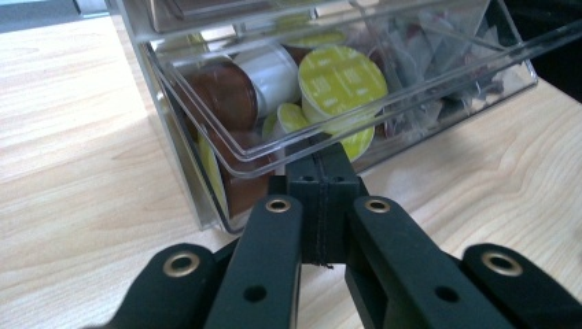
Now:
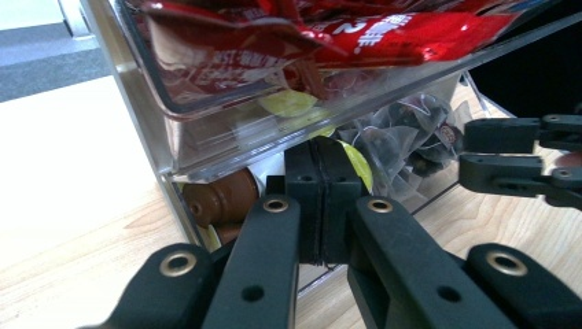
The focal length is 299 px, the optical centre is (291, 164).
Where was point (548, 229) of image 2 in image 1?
[578, 184]
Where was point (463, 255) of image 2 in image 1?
[483, 204]
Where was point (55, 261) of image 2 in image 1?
[35, 186]
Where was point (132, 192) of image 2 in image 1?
[123, 125]
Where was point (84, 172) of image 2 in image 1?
[72, 103]
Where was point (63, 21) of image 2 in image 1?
out of view
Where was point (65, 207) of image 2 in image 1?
[49, 136]
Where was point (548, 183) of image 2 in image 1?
out of view
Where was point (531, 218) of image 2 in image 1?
[560, 172]
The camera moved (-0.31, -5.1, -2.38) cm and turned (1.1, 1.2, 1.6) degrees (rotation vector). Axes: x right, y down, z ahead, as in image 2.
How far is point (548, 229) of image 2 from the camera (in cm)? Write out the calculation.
Match in image 1: (578, 184)
Lens distortion: small
Corrected for the turn = (578, 184) rotated by (-1.1, -1.2, -1.6) degrees = (567, 182)
Parallax in y = 182 − 229 = -47 px
Pixels from centre = 182 − 164 = 18 px
Depth = (focal length × move down − pixels from centre × move ahead) / parallax = (299 × (-5.1) − 18 × (-2.38)) / (-47) = (-1524.9 − (-42.84)) / (-47) = -1482.06 / (-47) = 31.5 cm
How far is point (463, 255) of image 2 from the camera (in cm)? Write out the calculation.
Match in image 1: (483, 204)
Lens distortion: small
Corrected for the turn = (483, 204) rotated by (-1.1, -1.2, -1.6) degrees = (476, 204)
Parallax in y = 204 − 255 = -51 px
Pixels from centre = 204 − 164 = 40 px
Depth = (focal length × move down − pixels from centre × move ahead) / parallax = (299 × (-5.1) − 40 × (-2.38)) / (-51) = (-1524.9 − (-95.2)) / (-51) = -1429.7 / (-51) = 28.0 cm
